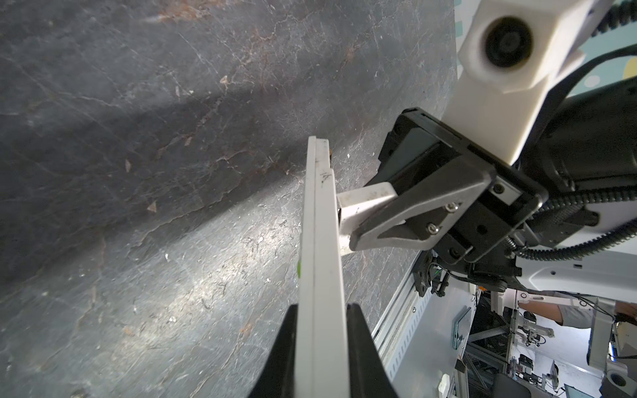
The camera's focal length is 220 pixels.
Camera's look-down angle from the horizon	46 degrees
